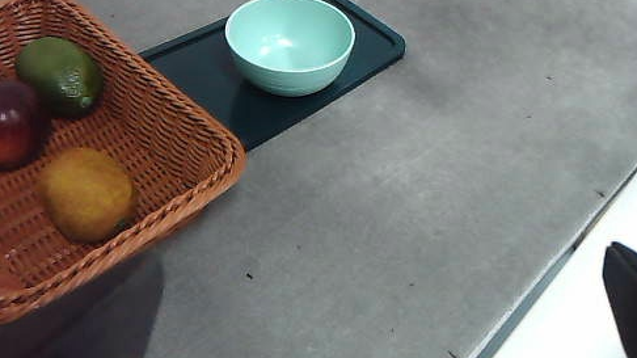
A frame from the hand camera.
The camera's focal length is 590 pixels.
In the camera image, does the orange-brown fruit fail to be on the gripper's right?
yes
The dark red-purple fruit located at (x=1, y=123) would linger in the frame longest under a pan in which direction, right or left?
left
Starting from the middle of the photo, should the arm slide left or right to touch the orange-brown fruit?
left
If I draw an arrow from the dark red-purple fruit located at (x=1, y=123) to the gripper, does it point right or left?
right
